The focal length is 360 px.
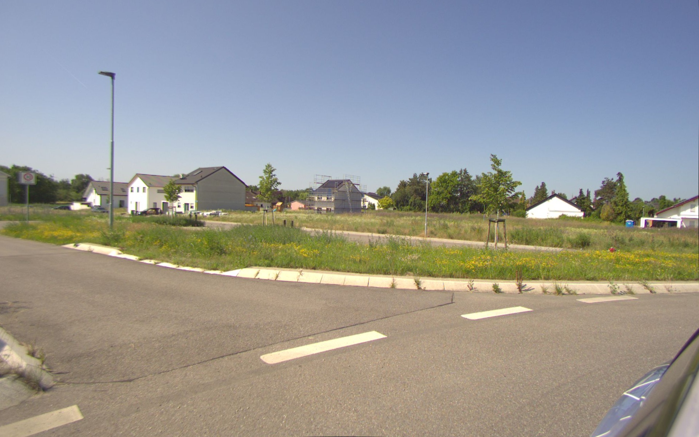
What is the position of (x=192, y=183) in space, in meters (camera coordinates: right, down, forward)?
(-26.11, -5.13, 62.02)

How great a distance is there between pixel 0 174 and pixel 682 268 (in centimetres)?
9028

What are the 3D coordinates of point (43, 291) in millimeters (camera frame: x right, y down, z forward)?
(-5091, 1261, 6111)

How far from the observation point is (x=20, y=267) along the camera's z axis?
27.6 feet

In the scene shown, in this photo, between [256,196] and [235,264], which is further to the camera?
[256,196]

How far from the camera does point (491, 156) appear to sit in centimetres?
1549

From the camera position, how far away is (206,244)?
10703 mm

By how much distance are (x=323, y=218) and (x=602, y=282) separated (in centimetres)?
3906

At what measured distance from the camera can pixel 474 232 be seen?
2805 cm

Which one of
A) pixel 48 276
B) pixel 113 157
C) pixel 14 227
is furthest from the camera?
pixel 14 227

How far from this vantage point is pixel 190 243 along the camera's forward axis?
35.8 feet

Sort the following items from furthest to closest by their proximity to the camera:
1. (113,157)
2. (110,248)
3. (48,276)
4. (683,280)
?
(113,157), (110,248), (683,280), (48,276)

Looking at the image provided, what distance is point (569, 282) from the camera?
742 centimetres

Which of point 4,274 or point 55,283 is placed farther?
point 4,274

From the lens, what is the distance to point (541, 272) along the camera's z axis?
8.04m

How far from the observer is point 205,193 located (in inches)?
2504

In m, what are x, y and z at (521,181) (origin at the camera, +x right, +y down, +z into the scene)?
(7.49, -1.34, 15.36)

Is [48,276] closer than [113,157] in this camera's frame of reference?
Yes

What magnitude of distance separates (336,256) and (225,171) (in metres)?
61.8

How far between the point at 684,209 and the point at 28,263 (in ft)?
323

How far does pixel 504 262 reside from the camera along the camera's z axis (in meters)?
8.19

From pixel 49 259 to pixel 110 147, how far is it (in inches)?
253

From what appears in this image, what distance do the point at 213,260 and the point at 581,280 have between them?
27.7ft
